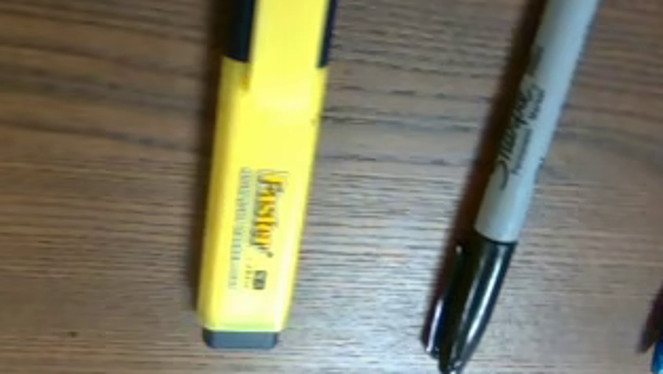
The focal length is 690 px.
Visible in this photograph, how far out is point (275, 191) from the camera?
0.173 meters

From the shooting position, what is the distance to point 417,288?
0.703ft

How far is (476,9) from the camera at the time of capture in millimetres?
180

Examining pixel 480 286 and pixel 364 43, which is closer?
pixel 364 43

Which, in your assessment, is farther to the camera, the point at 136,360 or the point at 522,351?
the point at 522,351

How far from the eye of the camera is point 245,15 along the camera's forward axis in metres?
0.153

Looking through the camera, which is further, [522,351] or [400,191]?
[522,351]

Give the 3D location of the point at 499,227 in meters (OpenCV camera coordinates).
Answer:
(0.045, 0.011, 0.196)

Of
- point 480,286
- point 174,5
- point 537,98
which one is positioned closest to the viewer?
point 174,5

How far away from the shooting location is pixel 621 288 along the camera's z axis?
233mm

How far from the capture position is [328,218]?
0.196m

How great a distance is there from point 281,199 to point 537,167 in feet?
0.226

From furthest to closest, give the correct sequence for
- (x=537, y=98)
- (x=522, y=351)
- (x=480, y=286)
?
(x=522, y=351)
(x=480, y=286)
(x=537, y=98)

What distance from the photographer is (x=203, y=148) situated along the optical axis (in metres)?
0.178

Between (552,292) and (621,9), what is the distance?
8.8cm

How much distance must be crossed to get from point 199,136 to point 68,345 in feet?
0.251

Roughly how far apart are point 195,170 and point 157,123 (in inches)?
0.65

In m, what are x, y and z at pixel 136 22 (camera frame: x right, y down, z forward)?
(-0.047, -0.040, 0.161)

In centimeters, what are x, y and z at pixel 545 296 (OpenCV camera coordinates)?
(6.7, 3.5, 22.8)

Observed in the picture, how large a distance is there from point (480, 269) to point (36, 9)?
0.452 ft

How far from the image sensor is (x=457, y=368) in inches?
8.55

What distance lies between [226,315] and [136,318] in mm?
31

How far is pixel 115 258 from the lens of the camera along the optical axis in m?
0.186
